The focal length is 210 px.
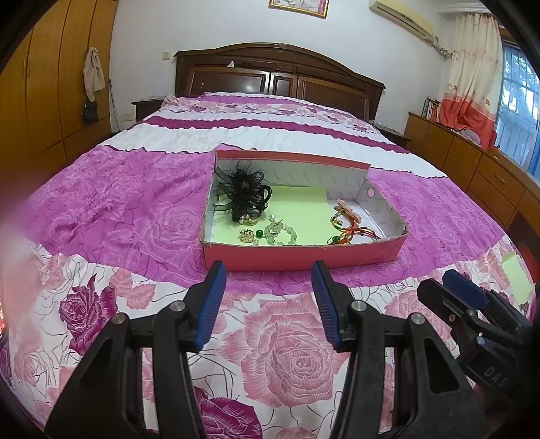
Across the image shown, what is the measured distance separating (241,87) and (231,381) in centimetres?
190.5

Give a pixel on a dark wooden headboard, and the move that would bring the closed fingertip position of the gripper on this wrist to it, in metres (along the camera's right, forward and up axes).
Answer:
[277, 78], offset (0.092, 1.410, 1.244)

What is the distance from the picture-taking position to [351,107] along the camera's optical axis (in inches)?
65.24

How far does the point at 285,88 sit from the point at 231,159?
165.8 centimetres

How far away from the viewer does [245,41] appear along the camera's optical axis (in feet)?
4.518

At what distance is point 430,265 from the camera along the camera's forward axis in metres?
0.258

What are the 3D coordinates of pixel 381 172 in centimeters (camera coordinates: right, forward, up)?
(35.7, 56.7, 13.3)

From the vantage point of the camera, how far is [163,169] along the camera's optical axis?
0.420 m

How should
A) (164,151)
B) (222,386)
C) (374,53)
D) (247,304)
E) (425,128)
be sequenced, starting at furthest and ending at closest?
(425,128) > (374,53) > (164,151) > (247,304) > (222,386)

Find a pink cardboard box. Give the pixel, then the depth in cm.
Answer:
(304, 257), 22.2 cm

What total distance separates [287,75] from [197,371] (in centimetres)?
198.2

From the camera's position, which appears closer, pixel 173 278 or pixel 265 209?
pixel 173 278

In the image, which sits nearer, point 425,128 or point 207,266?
point 207,266

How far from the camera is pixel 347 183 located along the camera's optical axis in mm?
360

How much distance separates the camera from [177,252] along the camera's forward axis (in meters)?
0.235

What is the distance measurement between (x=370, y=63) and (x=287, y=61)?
0.858m

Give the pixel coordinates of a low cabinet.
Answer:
(473,169)

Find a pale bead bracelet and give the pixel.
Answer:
(282, 233)

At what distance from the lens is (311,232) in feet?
0.982

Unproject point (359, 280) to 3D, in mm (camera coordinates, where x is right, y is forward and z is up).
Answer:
(117, 234, -82)

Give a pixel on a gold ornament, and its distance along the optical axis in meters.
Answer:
(246, 235), 0.269 meters

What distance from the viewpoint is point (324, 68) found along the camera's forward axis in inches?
59.83
